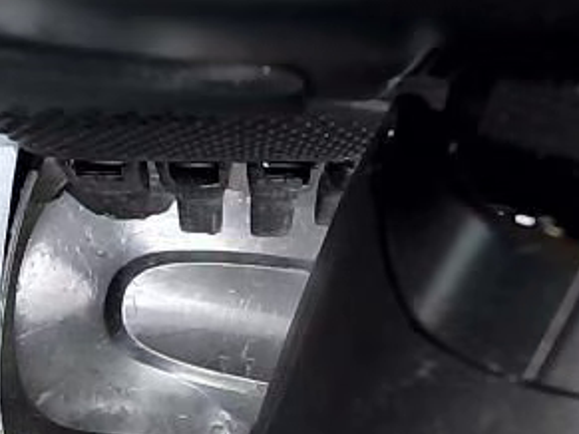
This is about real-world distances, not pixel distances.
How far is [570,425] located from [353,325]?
0.95 inches

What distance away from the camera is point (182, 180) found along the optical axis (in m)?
0.11

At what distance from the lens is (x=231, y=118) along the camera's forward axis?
7.1cm

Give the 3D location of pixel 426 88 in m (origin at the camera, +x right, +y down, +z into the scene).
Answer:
(0.014, -0.013, 0.065)

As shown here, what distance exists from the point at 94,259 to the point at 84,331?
0.089ft

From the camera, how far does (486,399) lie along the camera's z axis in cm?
6.3

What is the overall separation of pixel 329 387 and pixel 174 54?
0.04m

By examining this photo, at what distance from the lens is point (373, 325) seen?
0.214 feet

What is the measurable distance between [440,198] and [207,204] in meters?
0.07

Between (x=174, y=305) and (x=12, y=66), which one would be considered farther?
(x=174, y=305)

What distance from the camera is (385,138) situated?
6.7 centimetres

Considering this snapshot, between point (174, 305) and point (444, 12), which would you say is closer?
point (444, 12)

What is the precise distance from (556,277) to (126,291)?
197 mm

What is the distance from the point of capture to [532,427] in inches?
2.48

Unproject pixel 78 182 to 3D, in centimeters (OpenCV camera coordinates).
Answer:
(-3.9, -0.6, 11.1)

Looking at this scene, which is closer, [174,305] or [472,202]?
[472,202]

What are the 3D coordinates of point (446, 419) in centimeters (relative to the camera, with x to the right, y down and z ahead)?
(1.7, 2.2, 6.5)

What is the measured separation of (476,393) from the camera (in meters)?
0.06

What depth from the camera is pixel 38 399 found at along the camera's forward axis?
0.20 meters

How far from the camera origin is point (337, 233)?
70 millimetres
